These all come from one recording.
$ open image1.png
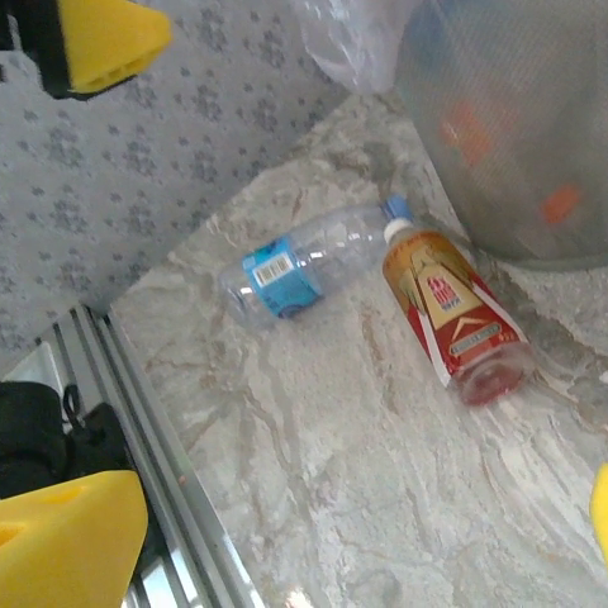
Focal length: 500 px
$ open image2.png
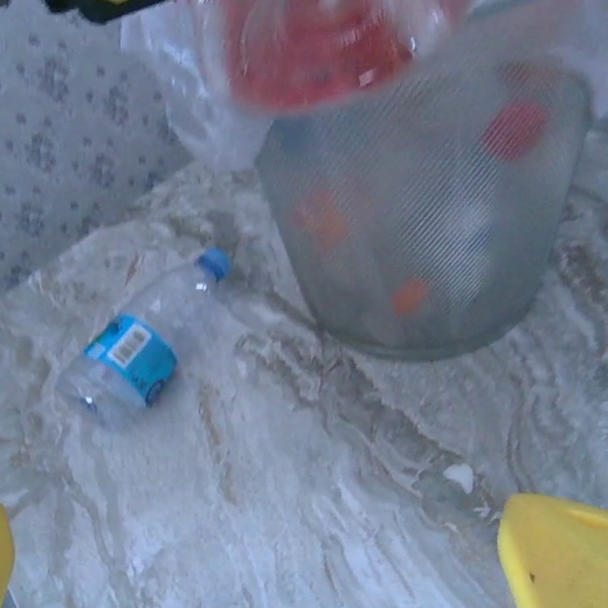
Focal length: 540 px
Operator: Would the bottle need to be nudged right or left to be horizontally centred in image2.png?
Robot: right
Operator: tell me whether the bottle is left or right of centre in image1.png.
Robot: right
